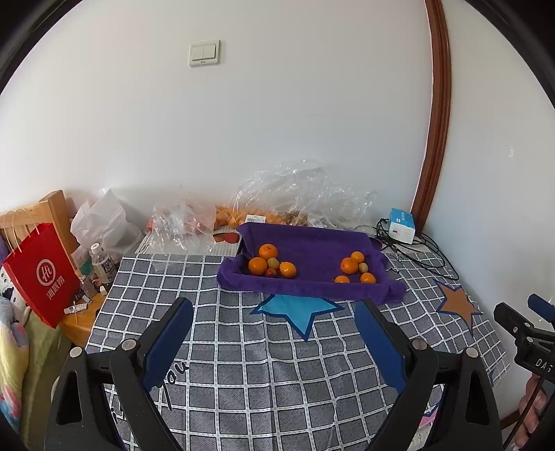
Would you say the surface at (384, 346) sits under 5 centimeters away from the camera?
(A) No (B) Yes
(A)
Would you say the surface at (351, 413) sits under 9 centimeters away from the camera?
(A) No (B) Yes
(A)
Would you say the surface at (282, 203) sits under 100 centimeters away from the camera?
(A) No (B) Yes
(B)
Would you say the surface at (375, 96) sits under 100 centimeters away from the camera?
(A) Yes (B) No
(A)
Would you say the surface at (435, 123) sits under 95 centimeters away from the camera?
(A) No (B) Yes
(B)
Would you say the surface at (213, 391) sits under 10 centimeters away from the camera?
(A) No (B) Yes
(A)
